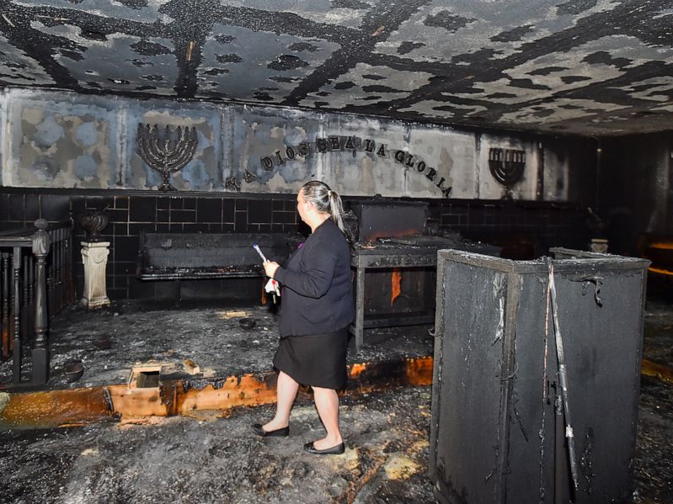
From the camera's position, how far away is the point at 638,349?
91.5 inches

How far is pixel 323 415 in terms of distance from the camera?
2.79 meters

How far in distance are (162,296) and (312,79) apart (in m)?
3.66

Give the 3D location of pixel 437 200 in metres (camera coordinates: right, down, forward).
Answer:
(1.77, -0.90, 8.00)

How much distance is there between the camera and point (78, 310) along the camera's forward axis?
5.58m

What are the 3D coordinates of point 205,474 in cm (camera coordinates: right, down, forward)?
(-77, 130, 259)

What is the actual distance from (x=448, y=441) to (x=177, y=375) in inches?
86.0

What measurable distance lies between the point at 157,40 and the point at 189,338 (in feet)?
9.41

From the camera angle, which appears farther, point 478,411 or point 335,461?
point 335,461

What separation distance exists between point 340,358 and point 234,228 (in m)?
4.41

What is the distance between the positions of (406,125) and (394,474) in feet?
20.1

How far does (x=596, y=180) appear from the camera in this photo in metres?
9.30

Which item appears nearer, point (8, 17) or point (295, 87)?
point (8, 17)

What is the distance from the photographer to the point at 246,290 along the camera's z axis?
22.3 ft

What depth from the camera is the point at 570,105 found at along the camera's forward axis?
6503mm

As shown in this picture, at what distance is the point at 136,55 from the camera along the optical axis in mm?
4403

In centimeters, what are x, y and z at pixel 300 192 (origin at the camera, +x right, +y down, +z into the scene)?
(-22, -36, 273)

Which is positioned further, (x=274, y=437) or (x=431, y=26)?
(x=431, y=26)

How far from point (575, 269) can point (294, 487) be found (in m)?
1.86

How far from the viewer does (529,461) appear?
2.06 meters

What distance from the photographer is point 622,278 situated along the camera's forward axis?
223 centimetres

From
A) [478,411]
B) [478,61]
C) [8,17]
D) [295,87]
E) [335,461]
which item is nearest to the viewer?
[478,411]

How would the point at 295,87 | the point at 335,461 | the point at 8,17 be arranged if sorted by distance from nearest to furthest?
the point at 335,461 < the point at 8,17 < the point at 295,87
